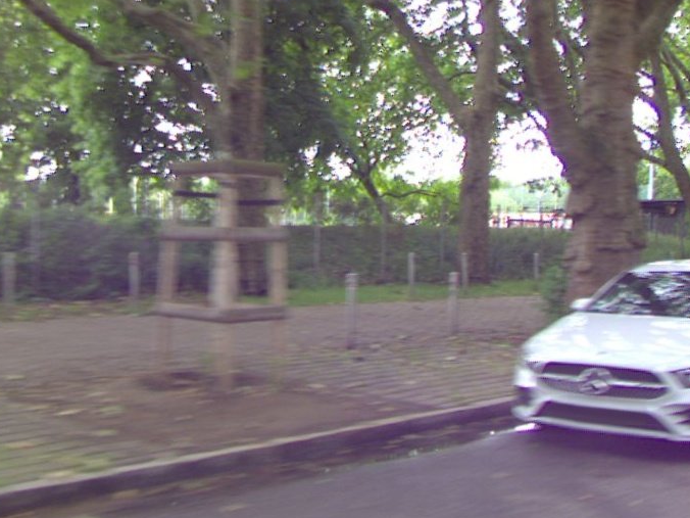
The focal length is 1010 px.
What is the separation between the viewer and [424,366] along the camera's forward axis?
1149 centimetres

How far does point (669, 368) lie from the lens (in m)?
7.86

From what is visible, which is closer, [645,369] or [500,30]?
[645,369]

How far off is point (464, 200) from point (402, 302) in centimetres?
690

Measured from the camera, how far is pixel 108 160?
2658 cm

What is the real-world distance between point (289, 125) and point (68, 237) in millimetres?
12637

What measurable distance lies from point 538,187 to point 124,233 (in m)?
17.7

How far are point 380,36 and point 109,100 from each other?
41.8ft

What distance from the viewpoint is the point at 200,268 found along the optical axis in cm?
1951

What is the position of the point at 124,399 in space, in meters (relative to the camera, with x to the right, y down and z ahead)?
(-1.81, 1.11, 8.13)

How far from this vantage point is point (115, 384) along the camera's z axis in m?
8.62

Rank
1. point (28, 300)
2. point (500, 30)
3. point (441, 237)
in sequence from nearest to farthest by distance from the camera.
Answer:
point (28, 300), point (500, 30), point (441, 237)

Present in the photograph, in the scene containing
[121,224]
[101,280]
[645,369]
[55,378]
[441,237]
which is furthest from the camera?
[441,237]

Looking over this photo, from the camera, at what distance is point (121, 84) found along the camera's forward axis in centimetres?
2620

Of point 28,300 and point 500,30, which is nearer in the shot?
point 28,300

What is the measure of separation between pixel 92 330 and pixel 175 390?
15.8 feet

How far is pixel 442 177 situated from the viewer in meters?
54.6

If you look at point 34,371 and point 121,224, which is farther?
point 121,224

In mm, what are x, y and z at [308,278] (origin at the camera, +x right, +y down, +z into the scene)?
(-849, 415, 22797)

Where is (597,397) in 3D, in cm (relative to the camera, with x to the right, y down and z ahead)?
(185, 100, 814)

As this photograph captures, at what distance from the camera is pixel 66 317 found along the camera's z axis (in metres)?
14.0

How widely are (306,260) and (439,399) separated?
1559 cm

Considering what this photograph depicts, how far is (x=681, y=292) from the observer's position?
10.5 meters
